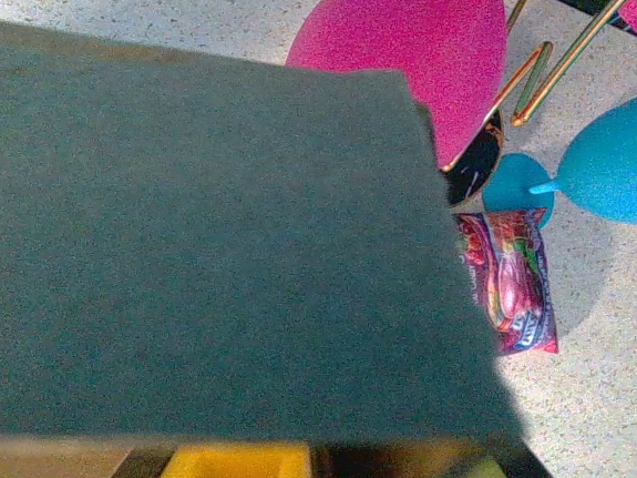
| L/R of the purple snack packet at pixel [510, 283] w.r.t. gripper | right |
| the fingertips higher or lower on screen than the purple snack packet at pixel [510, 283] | lower |
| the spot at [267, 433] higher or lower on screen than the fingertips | lower |
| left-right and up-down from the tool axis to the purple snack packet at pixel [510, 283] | right 145 mm / down 123 mm |
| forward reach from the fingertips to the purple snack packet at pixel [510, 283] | 217 mm |
